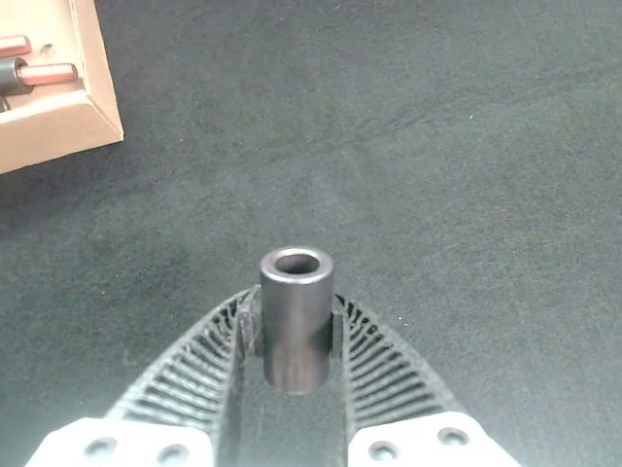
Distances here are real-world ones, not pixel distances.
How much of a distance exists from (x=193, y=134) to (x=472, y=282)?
17.0 cm

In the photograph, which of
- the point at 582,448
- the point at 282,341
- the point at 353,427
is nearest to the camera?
the point at 353,427

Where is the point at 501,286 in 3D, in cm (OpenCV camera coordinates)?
(9.2, 2.7, 22.4)

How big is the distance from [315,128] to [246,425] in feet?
0.517

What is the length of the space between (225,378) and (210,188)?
0.159m

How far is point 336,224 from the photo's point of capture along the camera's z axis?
0.232m

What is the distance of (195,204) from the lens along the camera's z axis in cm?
23.4

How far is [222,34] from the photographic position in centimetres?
26.4

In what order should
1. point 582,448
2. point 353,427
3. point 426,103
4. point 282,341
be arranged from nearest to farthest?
point 353,427, point 282,341, point 582,448, point 426,103

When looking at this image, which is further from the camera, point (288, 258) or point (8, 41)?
point (8, 41)

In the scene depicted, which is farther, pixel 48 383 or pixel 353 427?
pixel 48 383

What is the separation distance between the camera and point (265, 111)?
250mm

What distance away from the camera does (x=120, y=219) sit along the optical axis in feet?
0.757

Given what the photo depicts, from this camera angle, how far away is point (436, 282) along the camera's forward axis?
0.224 meters

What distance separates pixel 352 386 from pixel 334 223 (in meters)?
0.145

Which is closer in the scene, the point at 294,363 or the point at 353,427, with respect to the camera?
the point at 353,427

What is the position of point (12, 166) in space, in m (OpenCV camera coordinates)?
(-0.166, -0.036, 0.235)

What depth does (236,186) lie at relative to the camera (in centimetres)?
23.7

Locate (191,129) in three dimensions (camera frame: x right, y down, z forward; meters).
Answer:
(-0.073, -0.058, 0.246)

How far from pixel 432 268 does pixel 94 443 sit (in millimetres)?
181

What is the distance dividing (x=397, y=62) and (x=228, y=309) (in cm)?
20.1

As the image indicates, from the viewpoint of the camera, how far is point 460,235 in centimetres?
23.1

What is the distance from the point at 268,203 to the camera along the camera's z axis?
0.235 m
